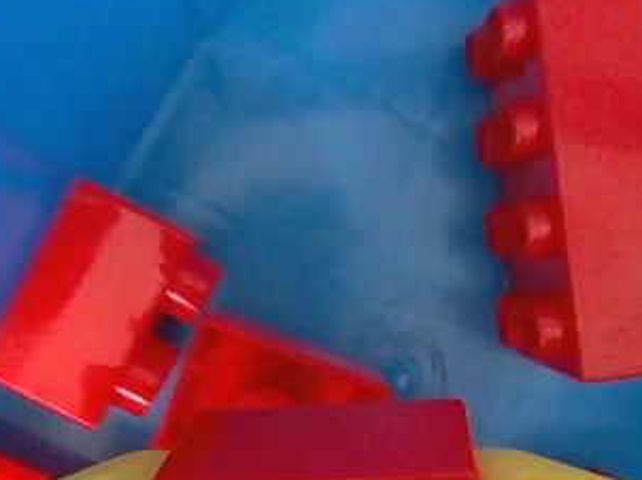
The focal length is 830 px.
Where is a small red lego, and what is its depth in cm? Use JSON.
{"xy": [79, 347], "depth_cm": 12.2}
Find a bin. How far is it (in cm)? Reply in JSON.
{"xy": [181, 28], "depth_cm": 13.2}
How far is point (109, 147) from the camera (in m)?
0.132
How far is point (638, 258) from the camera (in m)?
0.124
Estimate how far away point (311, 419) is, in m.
0.090
